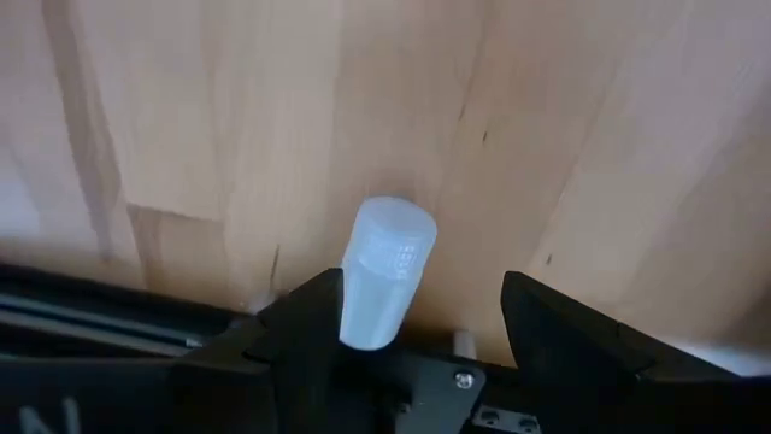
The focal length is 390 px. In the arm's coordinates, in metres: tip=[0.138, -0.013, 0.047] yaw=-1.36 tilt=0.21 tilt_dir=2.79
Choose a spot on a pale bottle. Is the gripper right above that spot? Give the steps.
Pale bottle: pixel (386, 275)
Where the gripper would land: (430, 191)
Gap right in the picture ≈ -0.015 m
Gap up in the picture ≈ -0.024 m
Picture right, in the arm's axes = (cos(yaw), sin(yaw)) = (cos(-1.36), sin(-1.36)) = (0.209, -0.978)
Picture up, in the arm's axes = (-sin(yaw), cos(yaw)) = (0.978, 0.209)
Move = gap right · picture right + gap up · picture up = -0.015 · (0.209, -0.978) + (-0.024) · (0.978, 0.209) = (-0.027, 0.010) m
New position = tip + move = (0.138, -0.013) + (-0.027, 0.010) = (0.111, -0.003) m
Distance to move = √((-0.027)² + 0.010²) = 0.029 m
Lined up (within 0.02 m)? 0.029 ≥ 0.02, so no
